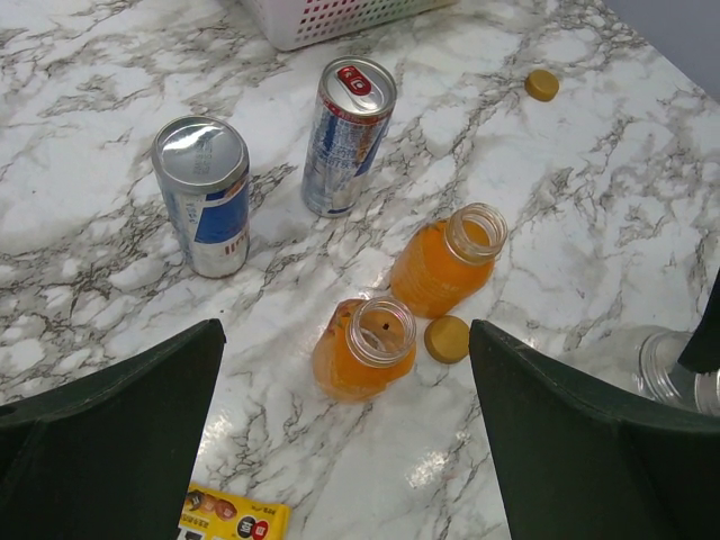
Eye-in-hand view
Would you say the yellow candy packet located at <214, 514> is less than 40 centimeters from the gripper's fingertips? Yep
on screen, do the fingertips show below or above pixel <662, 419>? The fingertips appear above pixel <662, 419> in the image.
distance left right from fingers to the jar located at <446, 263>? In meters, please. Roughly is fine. Roughly 0.06 meters right for the jar located at <446, 263>.
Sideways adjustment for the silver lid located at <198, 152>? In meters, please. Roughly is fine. Estimate: 0.08 meters left.
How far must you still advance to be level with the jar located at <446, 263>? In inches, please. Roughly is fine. Something like 5 inches.
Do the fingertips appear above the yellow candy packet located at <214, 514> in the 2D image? Yep.
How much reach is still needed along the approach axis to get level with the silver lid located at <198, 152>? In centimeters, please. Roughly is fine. Close to 12 centimeters.
